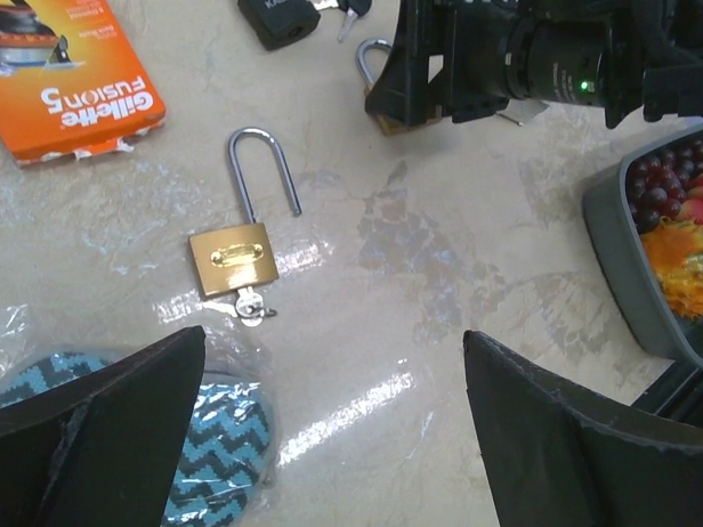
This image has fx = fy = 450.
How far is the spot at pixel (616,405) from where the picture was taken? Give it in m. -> ~0.086 m
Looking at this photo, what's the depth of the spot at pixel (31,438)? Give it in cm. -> ~6.8 cm
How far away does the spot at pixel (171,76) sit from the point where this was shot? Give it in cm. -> ~34.8 cm
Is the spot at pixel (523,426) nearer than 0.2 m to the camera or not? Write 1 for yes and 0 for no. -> 1
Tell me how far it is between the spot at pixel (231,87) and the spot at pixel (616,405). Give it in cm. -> ~36.3 cm
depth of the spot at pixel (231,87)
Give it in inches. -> ~14.4 in
